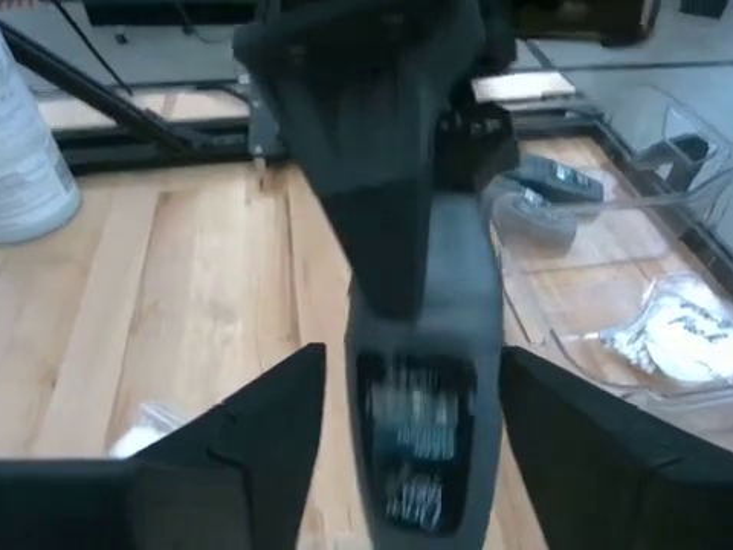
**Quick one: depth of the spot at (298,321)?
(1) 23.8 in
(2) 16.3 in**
(2)

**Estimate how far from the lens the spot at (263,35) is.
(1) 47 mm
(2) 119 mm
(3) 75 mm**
(2)

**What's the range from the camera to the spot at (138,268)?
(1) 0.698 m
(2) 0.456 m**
(2)

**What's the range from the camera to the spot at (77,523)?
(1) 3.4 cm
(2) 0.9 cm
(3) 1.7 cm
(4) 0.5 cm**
(1)

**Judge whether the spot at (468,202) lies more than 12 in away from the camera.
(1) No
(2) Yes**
(1)

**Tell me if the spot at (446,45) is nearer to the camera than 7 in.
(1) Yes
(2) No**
(1)

